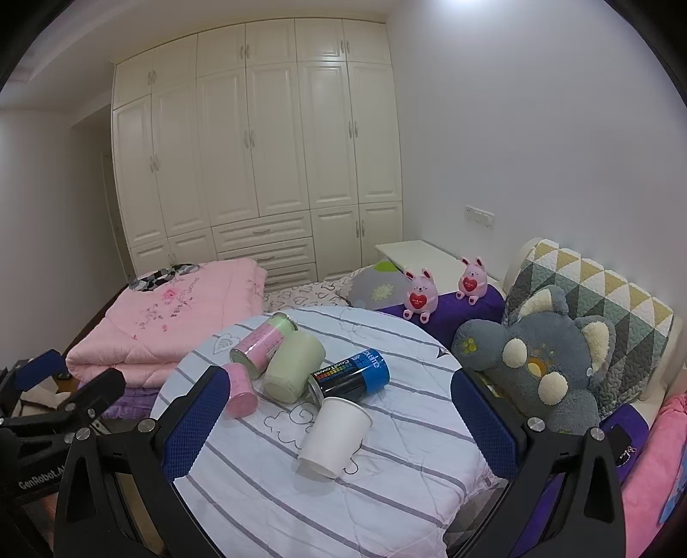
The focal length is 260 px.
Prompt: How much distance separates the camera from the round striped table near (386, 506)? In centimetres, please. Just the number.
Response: 22.5

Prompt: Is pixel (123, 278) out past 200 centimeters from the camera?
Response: Yes.

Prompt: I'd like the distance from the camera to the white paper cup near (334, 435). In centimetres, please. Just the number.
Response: 27.1

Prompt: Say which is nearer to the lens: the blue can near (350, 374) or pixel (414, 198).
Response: blue can near (350, 374)

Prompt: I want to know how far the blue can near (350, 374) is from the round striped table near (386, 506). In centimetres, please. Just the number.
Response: 19.0

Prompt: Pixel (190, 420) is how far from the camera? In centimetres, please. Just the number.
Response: 7.3

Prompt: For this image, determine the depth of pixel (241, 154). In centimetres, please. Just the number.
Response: 168.7

